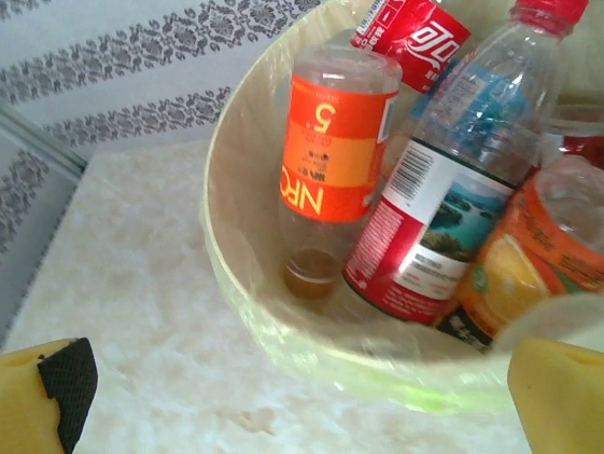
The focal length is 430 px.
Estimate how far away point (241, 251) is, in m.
0.230
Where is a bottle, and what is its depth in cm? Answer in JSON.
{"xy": [469, 152], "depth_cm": 21.6}
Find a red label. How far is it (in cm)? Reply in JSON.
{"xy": [405, 27], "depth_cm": 24.4}
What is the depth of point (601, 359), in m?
0.079
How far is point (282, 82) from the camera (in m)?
0.314
